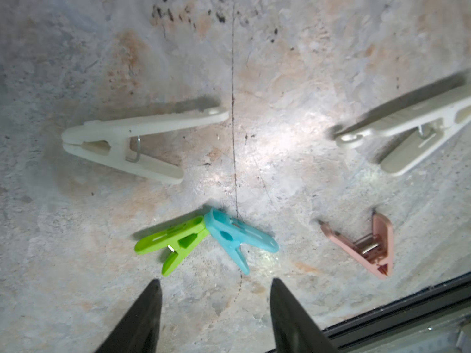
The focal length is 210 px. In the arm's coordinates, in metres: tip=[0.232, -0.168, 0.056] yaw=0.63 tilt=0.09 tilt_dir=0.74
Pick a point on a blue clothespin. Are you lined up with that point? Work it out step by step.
Blue clothespin: pixel (233, 233)
Where the gripper would land: (209, 223)
Error right in the picture ≈ 0.015 m
Error up in the picture ≈ -0.008 m
Picture right, in the arm's axes = (cos(yaw), sin(yaw)) = (cos(0.63), sin(0.63)) = (0.808, 0.589)
Picture up, in the arm's axes = (-sin(yaw), cos(yaw)) = (-0.589, 0.808)
Move = error right · picture right + error up · picture up = 0.015 · (0.808, 0.589) + (-0.008) · (-0.589, 0.808) = (0.017, 0.002) m
New position = tip + move = (0.232, -0.168) + (0.017, 0.002) = (0.249, -0.166) m
Distance to move = √(0.017² + 0.002²) = 0.017 m
Lined up (within 0.02 m)? 0.017 < 0.02, so yes
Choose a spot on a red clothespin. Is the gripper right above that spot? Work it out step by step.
Red clothespin: pixel (372, 250)
Where the gripper would land: (209, 223)
Error right in the picture ≈ 0.127 m
Error up in the picture ≈ -0.040 m
Picture right, in the arm's axes = (cos(yaw), sin(yaw)) = (cos(0.63), sin(0.63)) = (0.808, 0.589)
Picture up, in the arm's axes = (-sin(yaw), cos(yaw)) = (-0.589, 0.808)
Move = error right · picture right + error up · picture up = 0.127 · (0.808, 0.589) + (-0.040) · (-0.589, 0.808) = (0.126, 0.042) m
New position = tip + move = (0.232, -0.168) + (0.126, 0.042) = (0.358, -0.126) m
Distance to move = √(0.126² + 0.042²) = 0.133 m
Lined up (within 0.02 m)? 0.133 ≥ 0.02, so no
